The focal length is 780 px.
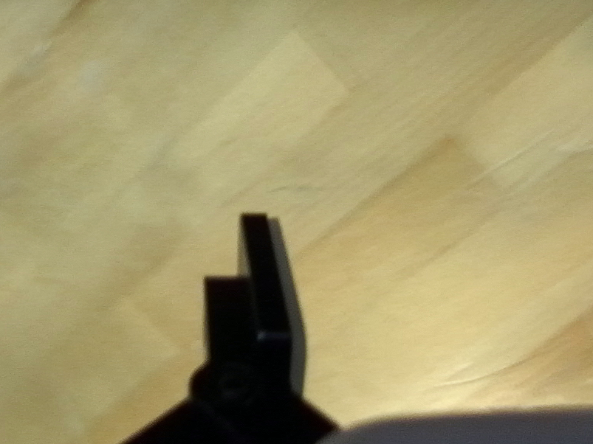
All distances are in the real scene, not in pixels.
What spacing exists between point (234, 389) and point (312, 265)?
15.7 cm

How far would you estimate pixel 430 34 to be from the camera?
23.7 centimetres

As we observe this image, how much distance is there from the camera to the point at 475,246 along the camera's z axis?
25.4 centimetres

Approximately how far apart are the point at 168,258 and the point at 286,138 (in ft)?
0.20

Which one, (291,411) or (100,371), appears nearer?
(291,411)

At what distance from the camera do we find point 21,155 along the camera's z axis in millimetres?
264

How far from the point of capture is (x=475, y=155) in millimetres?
246

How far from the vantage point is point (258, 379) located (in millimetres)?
108

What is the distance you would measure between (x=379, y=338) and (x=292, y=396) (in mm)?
165

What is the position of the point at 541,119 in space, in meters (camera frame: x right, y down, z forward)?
(0.071, -0.030, 0.241)

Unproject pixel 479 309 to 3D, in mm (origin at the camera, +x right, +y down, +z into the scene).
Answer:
(57, 28, 260)

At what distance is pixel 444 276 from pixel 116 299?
0.371 ft

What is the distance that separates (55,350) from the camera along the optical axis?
286 mm

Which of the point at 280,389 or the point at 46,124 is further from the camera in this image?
the point at 46,124

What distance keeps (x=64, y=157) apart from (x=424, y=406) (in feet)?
0.49

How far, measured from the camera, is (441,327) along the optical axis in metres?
0.26

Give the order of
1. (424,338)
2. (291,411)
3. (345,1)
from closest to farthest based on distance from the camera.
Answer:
(291,411) < (345,1) < (424,338)

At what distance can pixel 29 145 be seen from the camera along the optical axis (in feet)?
0.86

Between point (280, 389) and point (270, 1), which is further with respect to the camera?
point (270, 1)

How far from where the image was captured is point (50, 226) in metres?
0.27

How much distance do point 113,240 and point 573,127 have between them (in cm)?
15.1

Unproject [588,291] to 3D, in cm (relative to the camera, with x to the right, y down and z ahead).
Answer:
(8.7, 2.1, 25.5)

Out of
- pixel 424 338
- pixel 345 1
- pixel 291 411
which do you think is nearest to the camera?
pixel 291 411
